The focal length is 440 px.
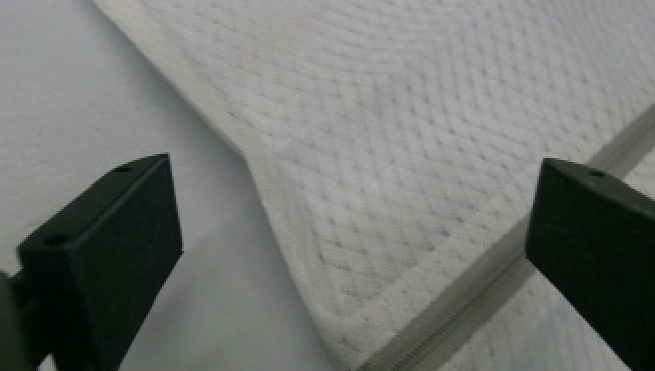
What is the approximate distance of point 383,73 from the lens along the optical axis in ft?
0.498

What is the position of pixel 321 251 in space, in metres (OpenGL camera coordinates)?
(-0.002, -0.019, -0.125)

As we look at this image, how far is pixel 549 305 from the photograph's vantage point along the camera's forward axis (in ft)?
0.421

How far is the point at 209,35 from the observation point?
0.150 m

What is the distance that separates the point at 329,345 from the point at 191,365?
36mm

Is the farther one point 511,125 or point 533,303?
point 511,125

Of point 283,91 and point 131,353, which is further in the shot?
point 283,91

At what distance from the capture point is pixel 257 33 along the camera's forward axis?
0.152 metres

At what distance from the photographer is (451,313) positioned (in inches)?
4.82

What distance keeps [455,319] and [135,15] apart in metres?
0.142

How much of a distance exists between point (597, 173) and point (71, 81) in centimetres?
14.8

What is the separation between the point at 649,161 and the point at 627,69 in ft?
0.133

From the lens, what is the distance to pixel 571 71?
16.7cm

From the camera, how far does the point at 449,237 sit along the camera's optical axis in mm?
133

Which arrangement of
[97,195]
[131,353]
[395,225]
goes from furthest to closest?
[395,225] → [131,353] → [97,195]

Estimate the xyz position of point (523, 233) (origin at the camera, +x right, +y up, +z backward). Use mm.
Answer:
(62, -15, -137)

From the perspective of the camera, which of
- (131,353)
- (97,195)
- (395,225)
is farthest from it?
(395,225)

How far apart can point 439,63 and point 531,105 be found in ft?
0.121

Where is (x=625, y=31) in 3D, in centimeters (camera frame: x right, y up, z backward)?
(12.3, 6.4, -18.0)

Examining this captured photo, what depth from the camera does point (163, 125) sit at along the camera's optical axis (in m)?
0.135

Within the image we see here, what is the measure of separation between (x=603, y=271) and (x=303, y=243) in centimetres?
7.3

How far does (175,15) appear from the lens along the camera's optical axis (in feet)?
0.495

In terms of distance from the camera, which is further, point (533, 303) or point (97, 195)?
point (533, 303)
